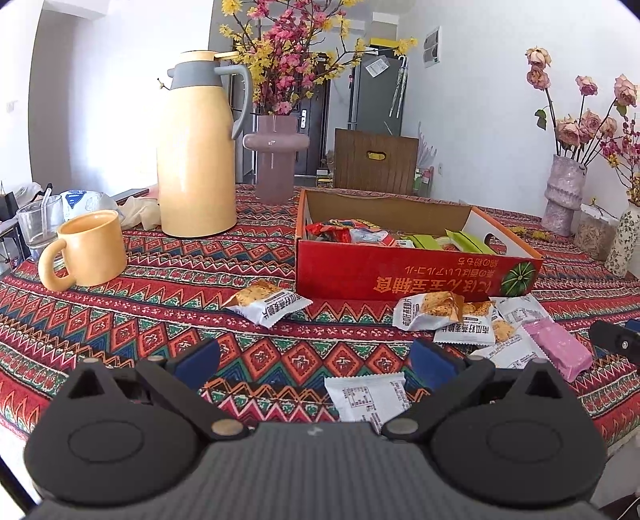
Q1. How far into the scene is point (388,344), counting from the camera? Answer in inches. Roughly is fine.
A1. Roughly 11 in from the viewpoint.

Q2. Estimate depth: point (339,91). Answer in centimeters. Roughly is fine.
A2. 411 cm from the camera.

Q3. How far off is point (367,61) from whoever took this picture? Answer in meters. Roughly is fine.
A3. 2.60 m, roughly.

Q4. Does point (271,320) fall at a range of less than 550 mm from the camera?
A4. Yep

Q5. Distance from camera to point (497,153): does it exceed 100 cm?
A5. Yep

